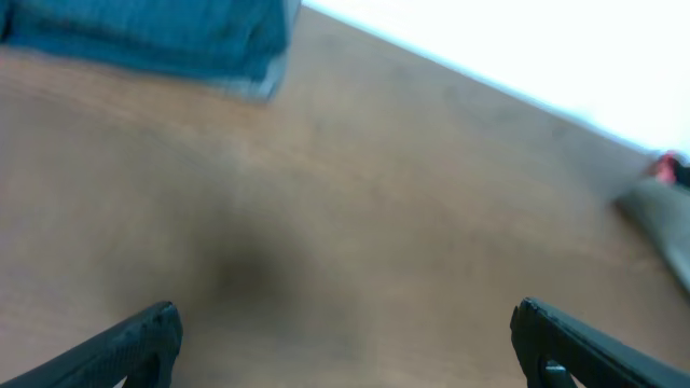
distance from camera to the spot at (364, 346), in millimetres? roughly 272 mm
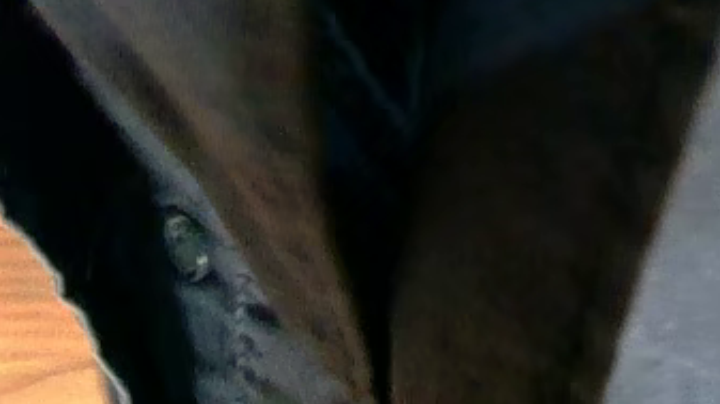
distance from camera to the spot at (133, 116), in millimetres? roughly 220 mm
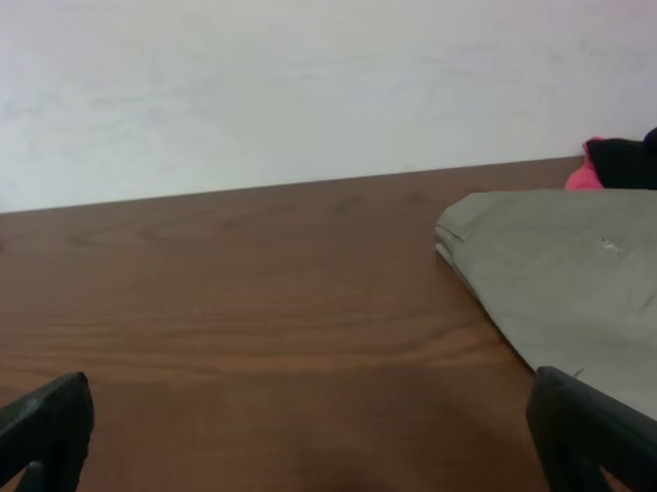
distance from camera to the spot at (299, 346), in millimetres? roughly 345 mm
